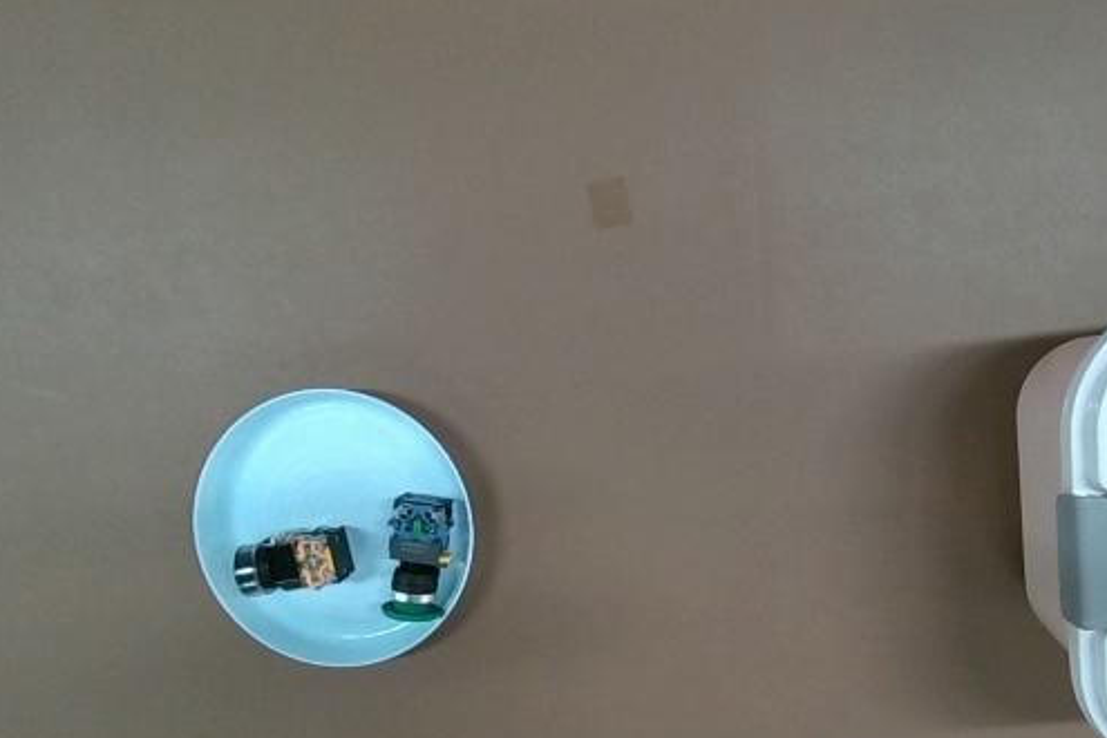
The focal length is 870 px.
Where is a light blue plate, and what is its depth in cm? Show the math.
Pixel: (307, 459)
Edges: (193, 527), (472, 527)
Size in pixels = 472 - 193 = 279 px
True size: about 18.5 cm
Depth = focal length * true size / size in pixels = 870 * 18.5 / 279 = 57.7 cm
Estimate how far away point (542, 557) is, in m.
0.57
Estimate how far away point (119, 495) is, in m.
0.58
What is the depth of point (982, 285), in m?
0.54
